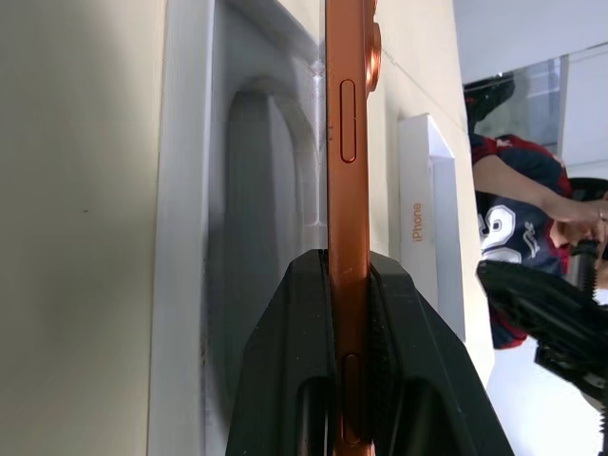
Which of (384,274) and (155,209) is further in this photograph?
(155,209)

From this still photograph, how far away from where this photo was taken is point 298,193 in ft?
0.622

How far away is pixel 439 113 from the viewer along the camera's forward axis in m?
0.522

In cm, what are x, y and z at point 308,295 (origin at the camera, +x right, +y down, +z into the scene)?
(0.1, 1.3, 7.1)

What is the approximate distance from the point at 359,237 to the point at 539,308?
0.147 meters

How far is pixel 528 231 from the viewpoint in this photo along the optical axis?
0.979 metres

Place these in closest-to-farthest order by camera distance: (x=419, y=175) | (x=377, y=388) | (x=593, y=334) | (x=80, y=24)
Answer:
(x=377, y=388) < (x=80, y=24) < (x=593, y=334) < (x=419, y=175)

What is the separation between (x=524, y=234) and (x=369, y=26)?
41.78 inches

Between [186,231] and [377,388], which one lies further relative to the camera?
[186,231]

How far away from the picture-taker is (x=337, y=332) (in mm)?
75

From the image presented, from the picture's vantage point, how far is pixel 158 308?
0.113 metres

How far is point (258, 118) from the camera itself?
0.539 ft

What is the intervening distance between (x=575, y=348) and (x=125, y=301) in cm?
20.0

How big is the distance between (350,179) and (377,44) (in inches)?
1.53

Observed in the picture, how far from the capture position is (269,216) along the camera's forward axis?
6.54 inches

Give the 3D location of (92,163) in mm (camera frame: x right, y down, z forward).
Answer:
(-59, -18, 103)

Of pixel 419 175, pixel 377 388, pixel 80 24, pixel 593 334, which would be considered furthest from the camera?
pixel 419 175

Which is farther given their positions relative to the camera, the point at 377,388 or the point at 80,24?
the point at 80,24

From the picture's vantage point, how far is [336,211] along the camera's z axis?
78 mm

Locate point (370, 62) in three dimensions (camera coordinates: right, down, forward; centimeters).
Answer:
(1.6, -3.9, 8.7)

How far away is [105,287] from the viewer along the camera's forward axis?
10.2 cm

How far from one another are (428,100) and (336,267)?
45.9 cm

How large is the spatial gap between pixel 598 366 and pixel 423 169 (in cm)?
19.2
